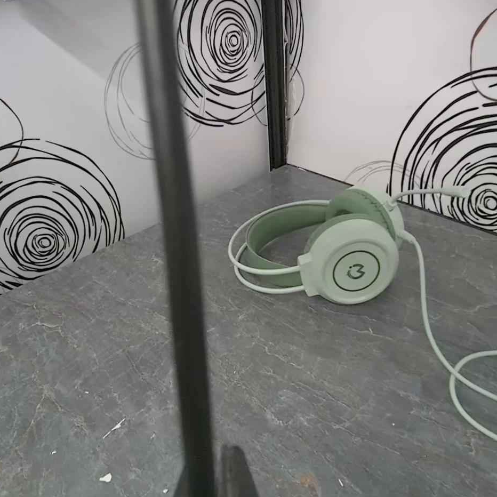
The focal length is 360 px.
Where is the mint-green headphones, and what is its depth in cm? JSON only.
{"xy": [346, 269], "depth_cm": 40.1}
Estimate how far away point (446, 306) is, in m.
0.41
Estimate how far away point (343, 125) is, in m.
0.70
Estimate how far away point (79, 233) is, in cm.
66.8
